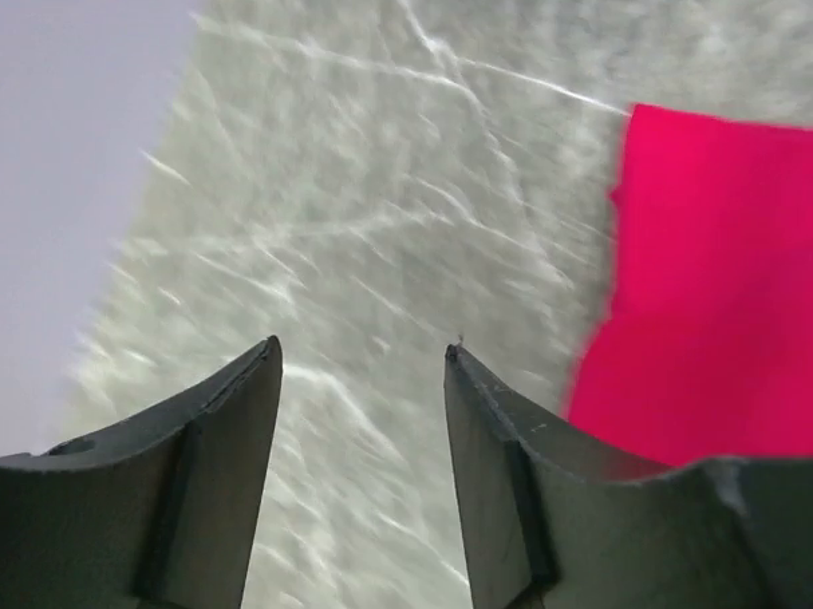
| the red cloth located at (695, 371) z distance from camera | 9.9 inches |
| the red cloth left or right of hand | right |
